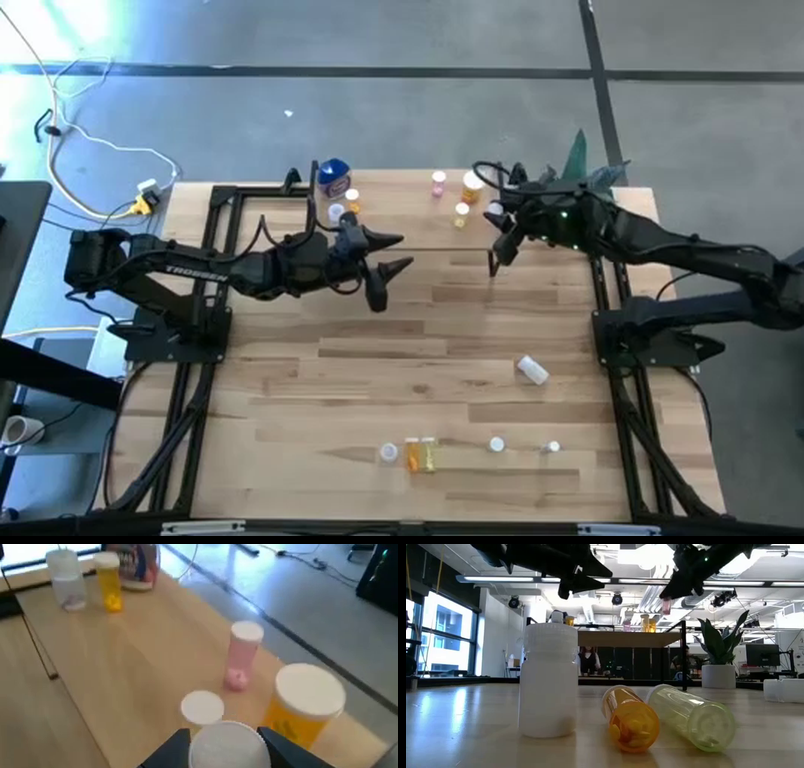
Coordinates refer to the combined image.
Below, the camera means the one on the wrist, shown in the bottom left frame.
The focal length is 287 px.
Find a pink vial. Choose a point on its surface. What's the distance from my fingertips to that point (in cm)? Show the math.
Where the fingertips would meet: at (227, 739), depth ≈ 10.9 cm
Pink vial: at (244, 655), depth ≈ 23.4 cm
Ahead = object depth − fingertip depth = 23.4 − 10.9 = 12.5 cm
Right of the fingertips ≈ 2.6 cm
Down from the fingertips ≈ -4.7 cm
Total distance = √(ahead² + right² + down²) = √(12.5² + 2.6² + (-4.7)²) = 13.6 cm
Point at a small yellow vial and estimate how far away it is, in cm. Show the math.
Pixel: (109, 583)
Edge pixels: (104, 551), (117, 612)
Size in pixels = √((117 − 104)² + (612 − 551)²) = 62 px
True size ≈ 6.6 cm
Distance = focal length × true size ÷ size in pixels = 287 × 6.6 ÷ 62 = 30.6 cm
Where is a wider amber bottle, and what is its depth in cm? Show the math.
Pixel: (305, 708)
Edge pixels: (274, 686), (331, 718)
Size in pixels = √((331 − 274)² + (718 − 686)²) = 65 px
True size ≈ 3.8 cm
Distance = focal length × true size ÷ size in pixels = 287 × 3.8 ÷ 65 = 16.8 cm
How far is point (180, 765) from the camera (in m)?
0.08
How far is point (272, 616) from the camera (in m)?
2.17
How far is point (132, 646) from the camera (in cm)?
29.8
